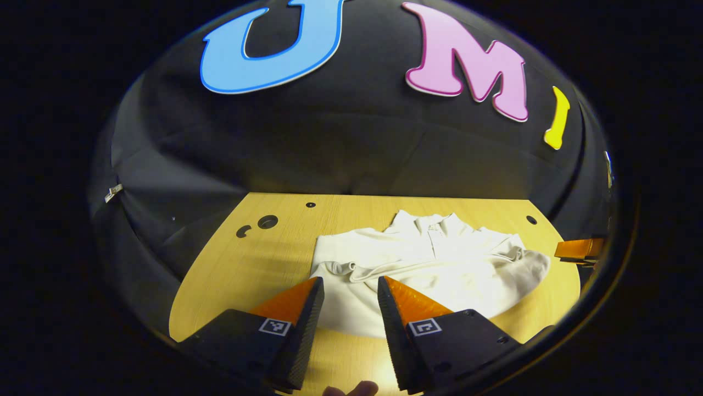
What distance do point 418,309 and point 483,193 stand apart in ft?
1.757

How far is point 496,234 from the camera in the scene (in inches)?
12.82

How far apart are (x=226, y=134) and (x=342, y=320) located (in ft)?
1.624

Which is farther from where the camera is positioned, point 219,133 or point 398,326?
point 219,133

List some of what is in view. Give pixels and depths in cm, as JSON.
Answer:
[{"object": "garment", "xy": [434, 269], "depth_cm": 27.5}]

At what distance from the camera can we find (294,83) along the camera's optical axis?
24.3 centimetres

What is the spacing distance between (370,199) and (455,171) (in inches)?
9.85

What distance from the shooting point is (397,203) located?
0.481 meters

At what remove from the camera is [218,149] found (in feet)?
1.165

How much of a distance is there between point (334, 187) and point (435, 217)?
0.934 feet

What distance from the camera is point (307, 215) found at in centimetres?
44.1

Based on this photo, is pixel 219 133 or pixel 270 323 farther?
pixel 219 133

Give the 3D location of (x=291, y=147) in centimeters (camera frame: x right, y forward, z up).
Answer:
(-13.5, 37.3, 14.1)

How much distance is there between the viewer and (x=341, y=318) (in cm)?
19.9

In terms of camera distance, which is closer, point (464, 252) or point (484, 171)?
point (464, 252)

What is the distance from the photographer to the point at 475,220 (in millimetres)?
389

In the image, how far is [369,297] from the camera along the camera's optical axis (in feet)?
0.753

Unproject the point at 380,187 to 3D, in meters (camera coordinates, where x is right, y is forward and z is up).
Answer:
(0.082, 0.475, 0.043)
